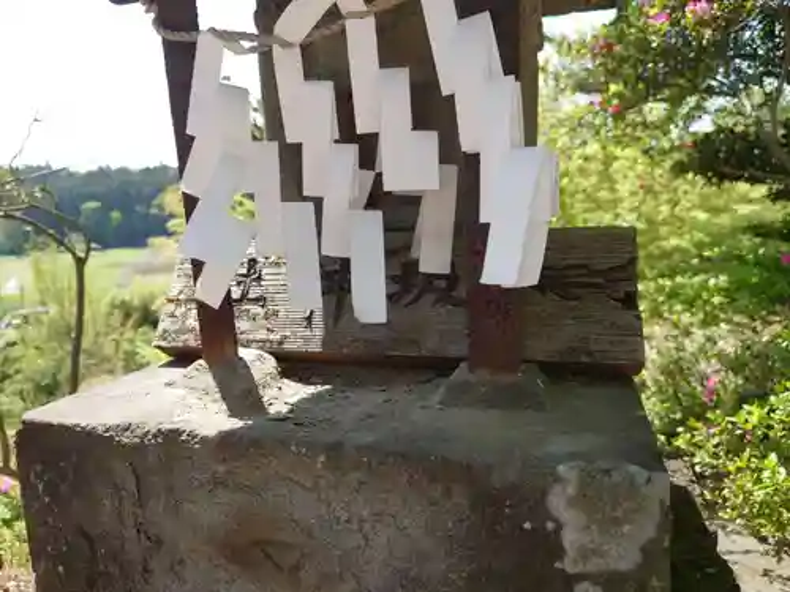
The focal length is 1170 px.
The breadth of the weathered wood plank at pixel 440,318 is about 0.15 metres.
The length of the weathered wood plank at pixel 440,318 is about 0.56 metres.
